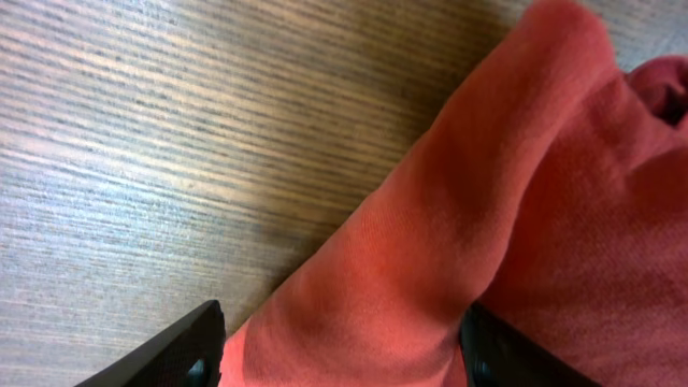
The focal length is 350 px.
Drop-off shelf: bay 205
Determine the distance from the red shirt at <484, 216> to the surface at <361, 219>. 31 mm
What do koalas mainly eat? Eucalyptus leaves
I want to know how far the surface at <296, 58> is from the camera. The surface at <296, 58> sits about 90 mm away.
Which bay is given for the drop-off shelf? Bay 205
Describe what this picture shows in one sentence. A crumpled piece of red fabric lies on a wood-grain surface, with the dark tips of a gripper at the bottom edge.
Which is the more distant of the surface at <72, 245> and the surface at <49, 23>? the surface at <72, 245>
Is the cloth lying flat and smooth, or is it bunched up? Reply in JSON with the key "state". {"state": "bunched up"}
